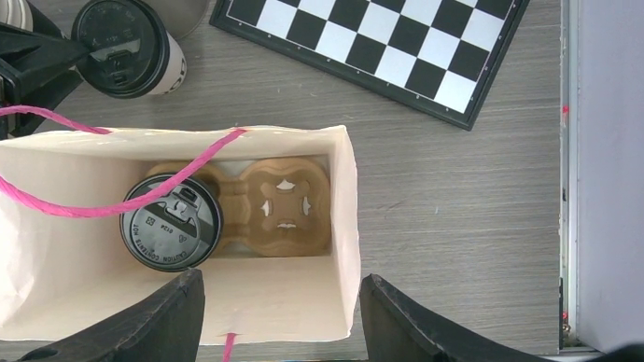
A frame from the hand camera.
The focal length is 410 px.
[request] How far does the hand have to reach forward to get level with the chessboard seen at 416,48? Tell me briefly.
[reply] 35.3 cm from the fingertips.
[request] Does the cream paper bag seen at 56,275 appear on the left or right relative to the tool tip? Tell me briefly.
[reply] Should be left.
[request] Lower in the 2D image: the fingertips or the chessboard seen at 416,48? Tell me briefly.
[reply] The fingertips are lower in the 2D image.
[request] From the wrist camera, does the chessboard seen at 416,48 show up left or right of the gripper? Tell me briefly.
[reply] Should be right.
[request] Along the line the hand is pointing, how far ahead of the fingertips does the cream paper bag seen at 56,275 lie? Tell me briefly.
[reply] Something like 7.6 cm.
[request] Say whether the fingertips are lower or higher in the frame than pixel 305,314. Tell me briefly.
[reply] In the frame, the fingertips appear higher than pixel 305,314.
